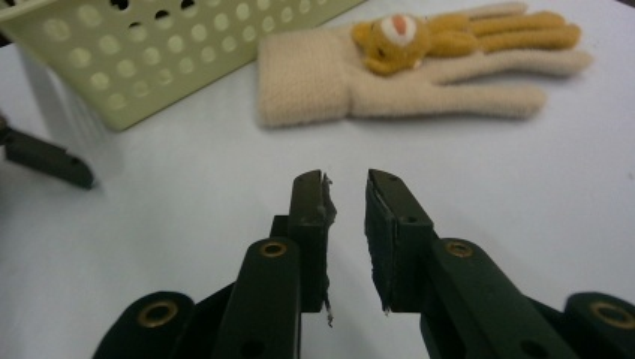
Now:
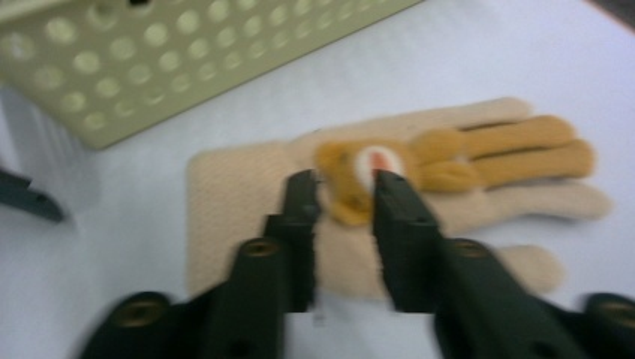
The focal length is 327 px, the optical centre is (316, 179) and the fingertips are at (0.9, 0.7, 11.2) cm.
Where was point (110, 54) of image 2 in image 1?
[126, 37]
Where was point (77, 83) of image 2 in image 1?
[100, 64]
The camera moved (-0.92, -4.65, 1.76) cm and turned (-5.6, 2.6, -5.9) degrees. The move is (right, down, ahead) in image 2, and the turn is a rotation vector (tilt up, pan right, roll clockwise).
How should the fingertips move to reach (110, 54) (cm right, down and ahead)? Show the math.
Match in image 1: (126, 37)
Lens distortion: small
Corrected for the turn = (126, 37) rotated by (5.6, -2.6, 5.9) degrees = (114, -29)
Disparity in y = -29 - 54 = -83 px
Pixels from centre = -29 - 179 = -208 px
Depth = (focal length · move down - pixels from centre · move ahead) / disparity = (327 · (-4.65) - (-208) · 1.76) / (-83) = (-1520.55 - (-366.08)) / (-83) = -1154.47 / (-83) = 13.9 cm
Right of the camera ≈ -8.9 cm
Down from the camera ≈ -5.4 cm
Offset = (right, down, depth) - fingertips = (-8.9, -5.4, 13.9) - (0.9, 0.7, 11.2) = (-9.8, -6.1, 2.7) cm
Is that point where the fingertips would close? no
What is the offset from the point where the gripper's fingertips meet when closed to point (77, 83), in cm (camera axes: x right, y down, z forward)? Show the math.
Match in image 1: (100, 64)
Lens distortion: small
Corrected for the turn = (100, 64) rotated by (5.6, -2.6, 5.9) degrees = (83, -2)
Disparity in y = -2 - 83 = -85 px
Pixels from centre = -2 - 179 = -181 px
Depth = (focal length · move down - pixels from centre · move ahead) / disparity = (327 · (-4.65) - (-181) · 1.76) / (-85) = (-1520.55 - (-318.56)) / (-85) = -1201.99 / (-85) = 14.1 cm
Right of the camera ≈ -10.5 cm
Down from the camera ≈ -4.2 cm
Offset = (right, down, depth) - fingertips = (-10.5, -4.2, 14.1) - (0.9, 0.7, 11.2) = (-11.4, -4.9, 2.9) cm
Is that point where the fingertips would close? no
